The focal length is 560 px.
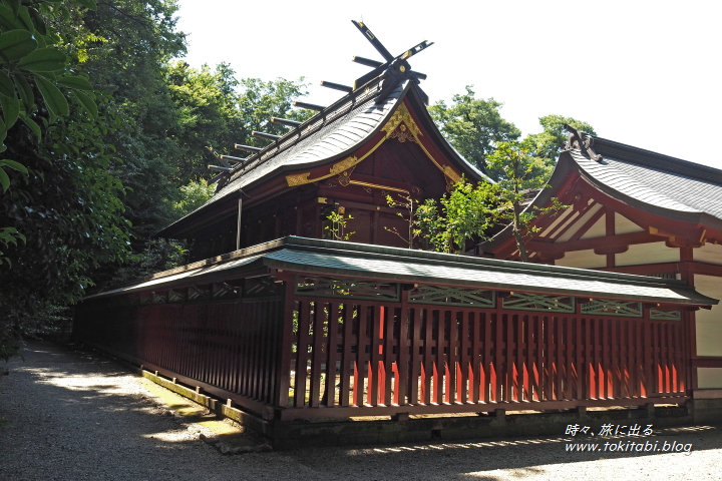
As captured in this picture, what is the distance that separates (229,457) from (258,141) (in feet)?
128

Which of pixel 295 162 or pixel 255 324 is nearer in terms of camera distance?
pixel 255 324

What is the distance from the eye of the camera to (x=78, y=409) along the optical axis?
327 inches

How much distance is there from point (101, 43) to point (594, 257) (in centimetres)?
1780

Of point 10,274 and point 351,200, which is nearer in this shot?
point 10,274

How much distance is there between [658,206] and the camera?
896cm

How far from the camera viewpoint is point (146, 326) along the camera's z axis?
42.5 feet

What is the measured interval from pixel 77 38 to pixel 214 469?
10196mm

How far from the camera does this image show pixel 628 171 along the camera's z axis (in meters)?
11.6

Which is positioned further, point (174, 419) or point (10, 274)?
point (174, 419)

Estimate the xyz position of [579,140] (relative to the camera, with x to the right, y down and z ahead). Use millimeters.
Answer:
(4638, -2122, 11805)

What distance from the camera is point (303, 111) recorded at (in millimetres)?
46562

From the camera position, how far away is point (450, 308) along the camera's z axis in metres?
7.08

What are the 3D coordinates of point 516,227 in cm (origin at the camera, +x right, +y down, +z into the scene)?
(299, -24, 1064)

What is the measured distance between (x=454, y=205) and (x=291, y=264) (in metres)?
5.84

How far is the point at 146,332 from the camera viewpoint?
12.9m

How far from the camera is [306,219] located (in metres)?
12.7

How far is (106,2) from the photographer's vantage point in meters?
19.3

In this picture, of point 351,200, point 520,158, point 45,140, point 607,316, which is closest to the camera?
point 45,140

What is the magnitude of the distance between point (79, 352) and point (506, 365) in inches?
672

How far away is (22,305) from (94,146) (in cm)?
179

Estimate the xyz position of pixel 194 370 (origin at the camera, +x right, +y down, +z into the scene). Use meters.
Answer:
(-2.79, 2.17, 9.27)

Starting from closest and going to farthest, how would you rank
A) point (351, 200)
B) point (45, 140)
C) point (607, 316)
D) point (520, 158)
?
point (45, 140) → point (607, 316) → point (520, 158) → point (351, 200)
